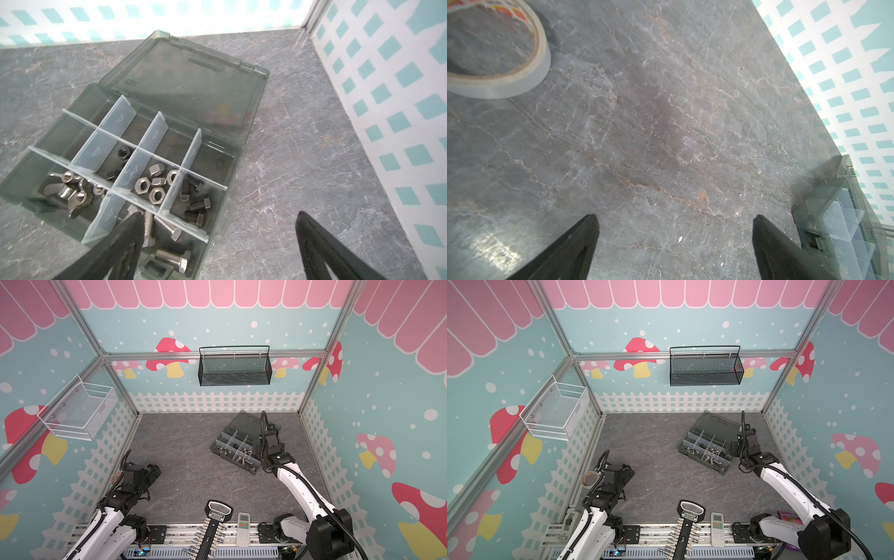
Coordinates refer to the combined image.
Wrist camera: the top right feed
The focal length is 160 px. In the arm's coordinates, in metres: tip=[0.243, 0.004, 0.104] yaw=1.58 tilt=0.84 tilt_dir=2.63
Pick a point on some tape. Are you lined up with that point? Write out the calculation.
Tape: at (539, 60)
Where the gripper would land if lowered vertically: (630, 203)
Gap right in the image: about -0.095 m
Gap up in the image: about 0.120 m
Image right, in the arm's axes = (cos(yaw), sin(yaw)) = (cos(1.58), sin(1.58)) = (-0.009, 1.000)
Image up, in the arm's axes = (-sin(yaw), cos(yaw)) = (-1.000, -0.009)
Move = gap right * image right + gap up * image up = -0.095 * (-0.009, 1.000) + 0.120 * (-1.000, -0.009) = (-0.119, -0.096) m
New position = tip + move = (0.243, 0.004) + (-0.119, -0.096) = (0.124, -0.092) m
Length of the move = sqrt((-0.119)^2 + (-0.096)^2) = 0.153 m
Lined up (within 0.02 m)? 0.153 >= 0.02, so no
